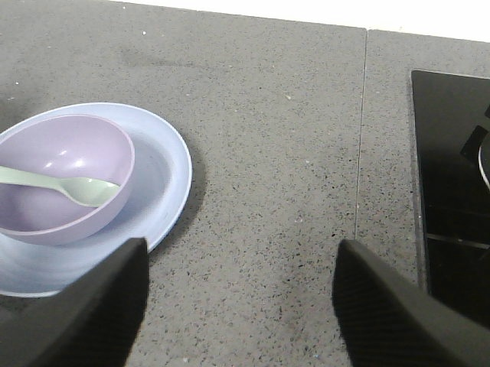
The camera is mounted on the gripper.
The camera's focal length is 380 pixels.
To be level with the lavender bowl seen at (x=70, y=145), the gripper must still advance 267 millimetres.
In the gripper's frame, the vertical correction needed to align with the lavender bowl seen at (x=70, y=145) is 42 millimetres down.
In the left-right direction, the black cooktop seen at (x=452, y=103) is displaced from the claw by 256 millimetres to the right.
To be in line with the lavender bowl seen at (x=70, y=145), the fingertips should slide 172 millimetres to the left.
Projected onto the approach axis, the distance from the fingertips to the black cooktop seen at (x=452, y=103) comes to 361 millimetres.
